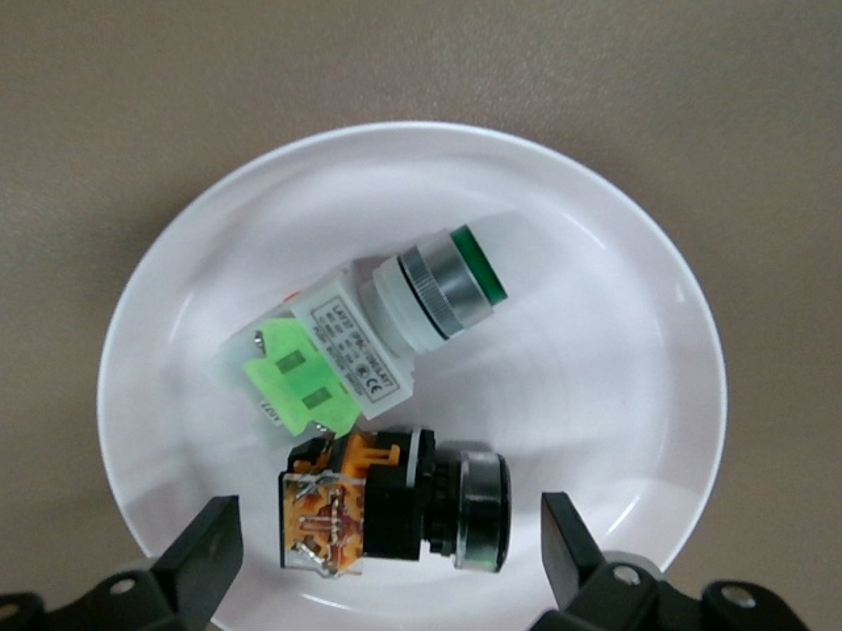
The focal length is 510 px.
### What is the fingertip distance to the orange switch located at (x=392, y=500)?
about 0.023m

### Is the green switch located at (x=362, y=339) inside 0.09m of the manipulator's finger tips? Write 1 for yes and 0 for no.
1

